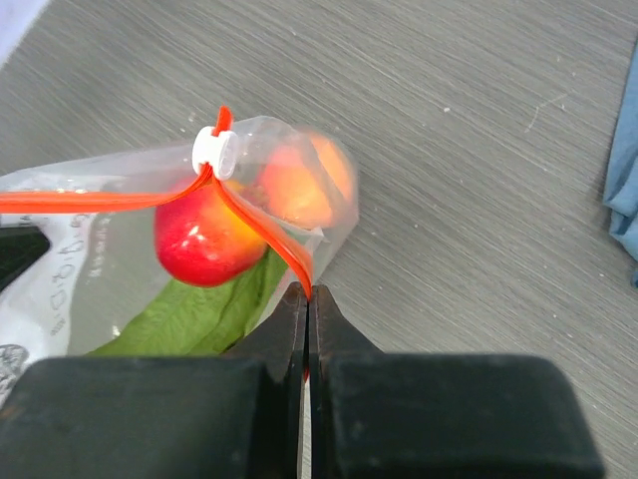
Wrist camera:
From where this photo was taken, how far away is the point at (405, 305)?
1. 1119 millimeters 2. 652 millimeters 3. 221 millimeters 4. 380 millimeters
4
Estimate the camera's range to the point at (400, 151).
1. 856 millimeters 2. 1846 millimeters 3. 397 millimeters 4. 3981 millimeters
3
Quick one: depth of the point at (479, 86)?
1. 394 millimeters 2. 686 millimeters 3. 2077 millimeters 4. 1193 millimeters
1
